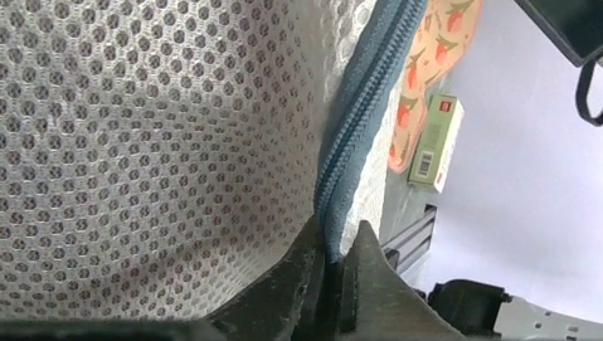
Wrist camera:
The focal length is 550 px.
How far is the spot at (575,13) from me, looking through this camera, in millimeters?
193 mm.
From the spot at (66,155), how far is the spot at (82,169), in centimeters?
0.5 cm.
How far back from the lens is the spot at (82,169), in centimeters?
13.9 cm.
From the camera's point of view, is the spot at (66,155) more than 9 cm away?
Yep.
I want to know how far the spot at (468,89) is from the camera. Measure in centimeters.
77.2 cm.
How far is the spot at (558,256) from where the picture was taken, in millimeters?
744 mm.
